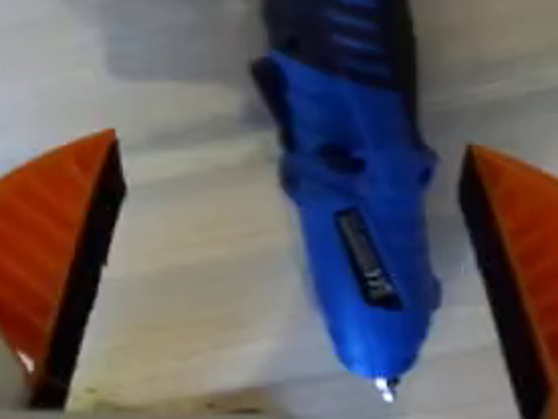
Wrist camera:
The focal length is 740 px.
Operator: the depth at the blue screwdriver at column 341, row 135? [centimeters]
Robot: Somewhere near 24.3 cm.
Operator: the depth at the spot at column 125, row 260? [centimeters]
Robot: Somewhere near 31.9 cm.
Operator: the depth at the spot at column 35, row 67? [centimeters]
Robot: Somewhere near 26.6 cm.
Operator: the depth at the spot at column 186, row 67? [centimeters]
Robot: Somewhere near 26.8 cm.
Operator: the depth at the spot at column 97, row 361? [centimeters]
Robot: Somewhere near 35.3 cm.
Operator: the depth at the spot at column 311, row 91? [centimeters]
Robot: Somewhere near 23.6 cm.
